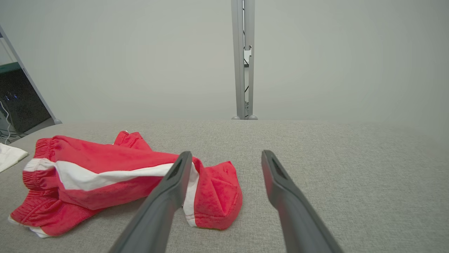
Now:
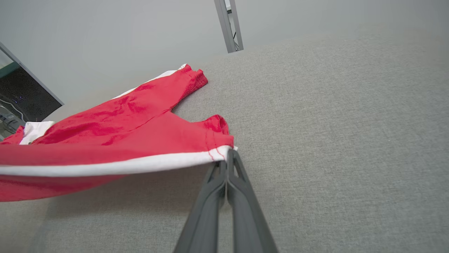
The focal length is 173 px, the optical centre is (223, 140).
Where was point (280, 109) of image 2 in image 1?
hidden
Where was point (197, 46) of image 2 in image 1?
[207, 93]
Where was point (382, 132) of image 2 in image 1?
out of view
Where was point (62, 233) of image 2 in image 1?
out of view
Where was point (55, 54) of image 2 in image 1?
[60, 68]
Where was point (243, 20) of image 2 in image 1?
[258, 80]
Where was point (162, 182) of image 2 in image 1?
out of view
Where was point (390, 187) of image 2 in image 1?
out of view
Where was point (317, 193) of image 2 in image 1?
out of view
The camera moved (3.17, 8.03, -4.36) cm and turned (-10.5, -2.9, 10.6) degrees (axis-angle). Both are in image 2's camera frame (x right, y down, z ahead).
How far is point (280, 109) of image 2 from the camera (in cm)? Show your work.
Same point in image 1: hidden, so can't triangulate
Depth ≈ 22.8 cm
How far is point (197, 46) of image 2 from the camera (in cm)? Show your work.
Same point in image 1: (207, 93)
Lens distortion: small
Corrected for the turn = (207, 93) rotated by (10.5, 2.9, -10.6) degrees = (203, 61)
Disparity in y = 61 - 46 = 15 px
Pixels from centre = 61 - 140 = -79 px
Depth = (focal length × move down - pixels from centre × move ahead) / disparity = (173 × 8.03 - (-79) × (-4.36)) / 15 = (1389.19 - 344.44) / 15 = 1044.75 / 15 = 69.7 cm
